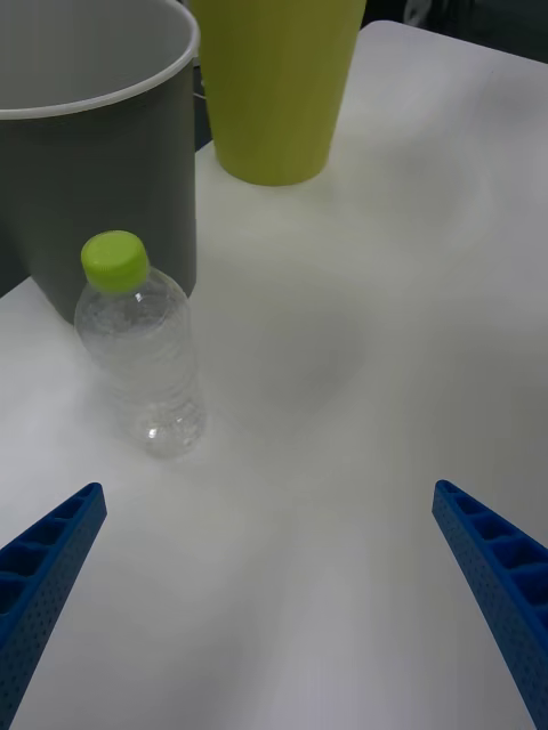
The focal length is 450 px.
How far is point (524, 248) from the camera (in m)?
0.537
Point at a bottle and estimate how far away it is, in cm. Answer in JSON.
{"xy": [137, 327], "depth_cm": 24.3}
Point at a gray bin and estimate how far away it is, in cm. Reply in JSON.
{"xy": [90, 118], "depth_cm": 25.8}
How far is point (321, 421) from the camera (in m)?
0.401
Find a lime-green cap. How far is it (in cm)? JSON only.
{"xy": [113, 262], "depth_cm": 21.7}
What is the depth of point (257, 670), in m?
0.298
